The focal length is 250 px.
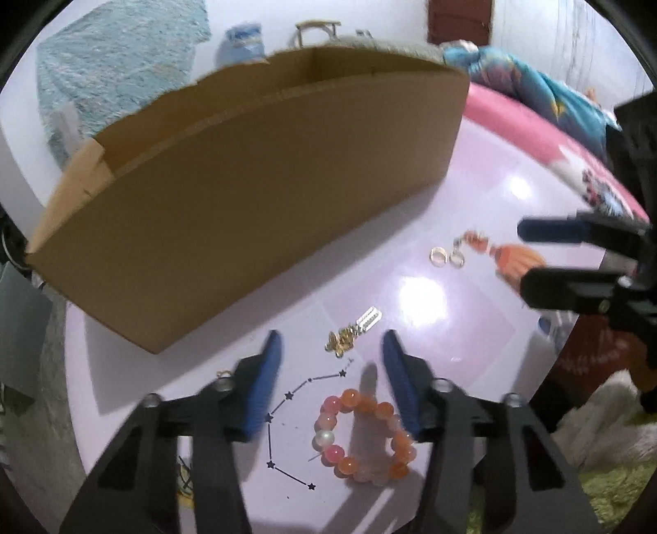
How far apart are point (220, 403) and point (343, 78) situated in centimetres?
32.1

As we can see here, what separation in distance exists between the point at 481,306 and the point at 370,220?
4.02 inches

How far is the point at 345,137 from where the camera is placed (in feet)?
0.38

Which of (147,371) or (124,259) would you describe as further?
(147,371)

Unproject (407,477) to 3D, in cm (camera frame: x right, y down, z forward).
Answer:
(4.0, 10.4, 9.6)

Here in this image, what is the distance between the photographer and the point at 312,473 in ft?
0.34

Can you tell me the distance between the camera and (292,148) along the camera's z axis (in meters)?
0.10

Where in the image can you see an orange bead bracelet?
[366, 440]

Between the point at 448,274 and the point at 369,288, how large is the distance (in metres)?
0.06

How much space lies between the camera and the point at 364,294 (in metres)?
0.15

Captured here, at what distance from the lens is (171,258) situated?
0.10m

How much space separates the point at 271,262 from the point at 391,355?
9.3 centimetres

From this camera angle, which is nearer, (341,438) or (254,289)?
(341,438)

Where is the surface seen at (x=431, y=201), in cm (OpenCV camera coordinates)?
(8.6, -6.4, 19.6)

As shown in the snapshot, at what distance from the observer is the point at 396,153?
0.15 meters

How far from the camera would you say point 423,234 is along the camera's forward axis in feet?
0.58

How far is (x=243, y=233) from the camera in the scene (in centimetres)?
12.4

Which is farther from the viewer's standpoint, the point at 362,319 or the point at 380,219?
the point at 380,219
